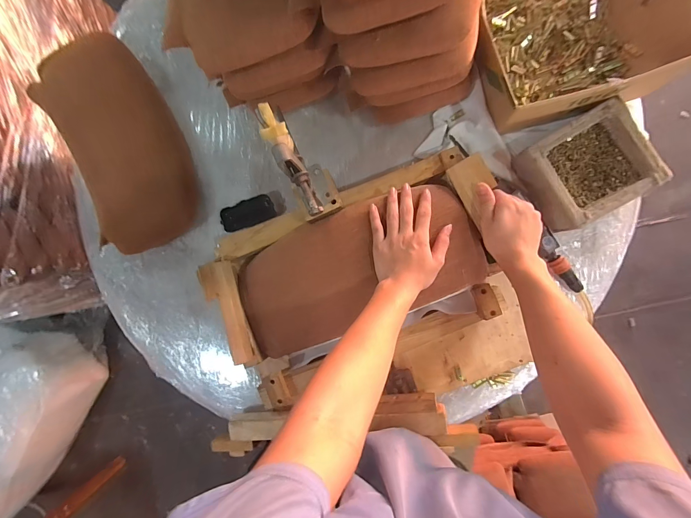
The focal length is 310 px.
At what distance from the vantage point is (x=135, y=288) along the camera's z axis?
2.174 ft

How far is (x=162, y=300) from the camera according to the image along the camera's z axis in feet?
2.153

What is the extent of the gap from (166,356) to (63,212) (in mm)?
496

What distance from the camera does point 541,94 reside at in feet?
1.880

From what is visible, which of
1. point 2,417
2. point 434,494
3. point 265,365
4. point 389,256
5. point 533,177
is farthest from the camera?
point 2,417

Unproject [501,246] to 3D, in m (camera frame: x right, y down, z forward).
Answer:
(0.239, -0.020, 0.473)

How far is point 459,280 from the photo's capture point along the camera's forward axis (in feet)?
1.695

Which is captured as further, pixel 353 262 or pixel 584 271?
pixel 584 271

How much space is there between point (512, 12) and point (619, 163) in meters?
0.337

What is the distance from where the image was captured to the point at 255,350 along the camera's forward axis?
0.576 m

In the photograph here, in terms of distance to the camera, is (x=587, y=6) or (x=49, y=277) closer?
(x=587, y=6)

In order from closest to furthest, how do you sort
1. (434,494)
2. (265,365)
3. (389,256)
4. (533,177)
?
1. (434,494)
2. (389,256)
3. (533,177)
4. (265,365)

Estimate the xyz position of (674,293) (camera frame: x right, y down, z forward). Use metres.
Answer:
(1.302, 0.138, 1.225)

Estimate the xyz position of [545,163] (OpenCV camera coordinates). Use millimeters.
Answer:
(337, -161, 521)

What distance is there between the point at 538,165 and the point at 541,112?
0.082 m

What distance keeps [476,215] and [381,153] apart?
22.9 cm

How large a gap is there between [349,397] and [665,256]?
1550mm

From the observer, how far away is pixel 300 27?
431 mm

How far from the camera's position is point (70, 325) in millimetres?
1338

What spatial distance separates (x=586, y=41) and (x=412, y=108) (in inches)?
13.46

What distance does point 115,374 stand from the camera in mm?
1575

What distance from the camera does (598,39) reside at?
57.0 centimetres

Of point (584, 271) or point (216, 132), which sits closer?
point (584, 271)
